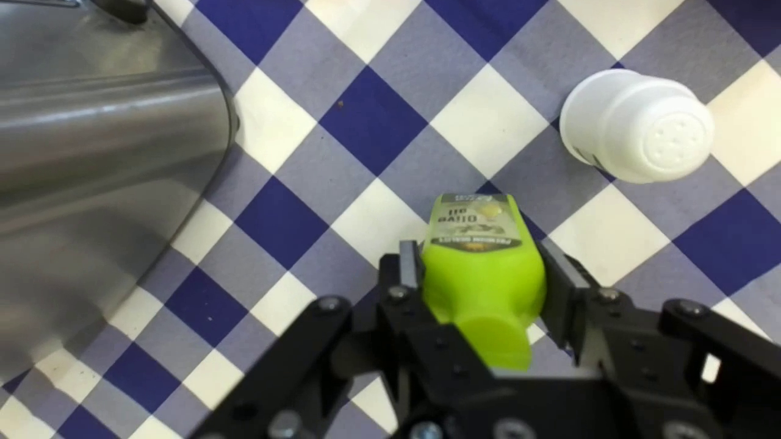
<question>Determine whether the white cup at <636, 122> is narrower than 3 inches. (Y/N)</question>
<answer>Y</answer>
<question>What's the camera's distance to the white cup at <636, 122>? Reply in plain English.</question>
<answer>6.1 inches.</answer>
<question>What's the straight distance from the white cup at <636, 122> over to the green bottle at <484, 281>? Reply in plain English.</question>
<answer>Roughly 3.1 inches.</answer>
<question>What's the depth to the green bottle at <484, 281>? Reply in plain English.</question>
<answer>Close to 5.4 inches.</answer>
